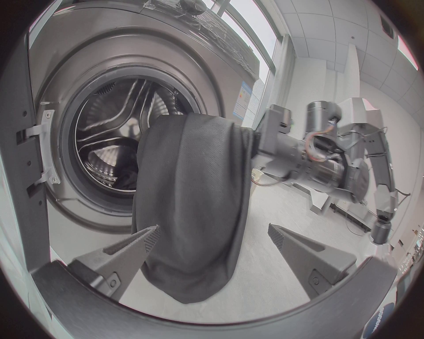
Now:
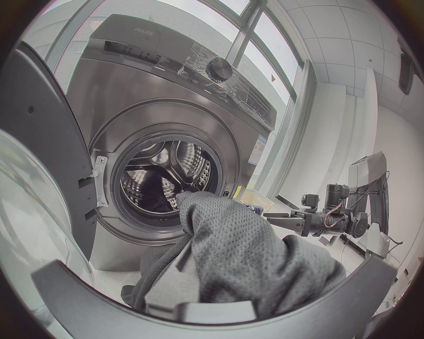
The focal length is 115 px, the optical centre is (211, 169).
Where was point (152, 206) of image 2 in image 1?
[122, 183]
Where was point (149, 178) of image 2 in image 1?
[121, 156]
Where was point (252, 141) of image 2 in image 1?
[236, 87]
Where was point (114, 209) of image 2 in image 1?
[69, 186]
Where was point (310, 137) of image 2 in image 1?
[291, 110]
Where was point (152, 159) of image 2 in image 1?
[122, 130]
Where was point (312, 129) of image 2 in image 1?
[293, 102]
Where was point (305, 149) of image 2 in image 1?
hidden
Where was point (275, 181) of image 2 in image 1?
hidden
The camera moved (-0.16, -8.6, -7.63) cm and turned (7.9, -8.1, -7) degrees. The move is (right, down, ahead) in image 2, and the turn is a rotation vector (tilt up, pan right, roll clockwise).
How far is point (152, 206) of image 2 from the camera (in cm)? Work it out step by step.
In image 1: (122, 183)
Lens distortion: too large to triangulate
Estimated depth ≈ 39.7 cm
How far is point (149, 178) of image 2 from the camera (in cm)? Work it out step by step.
In image 1: (121, 156)
Lens distortion: too large to triangulate
Estimated depth ≈ 53.9 cm
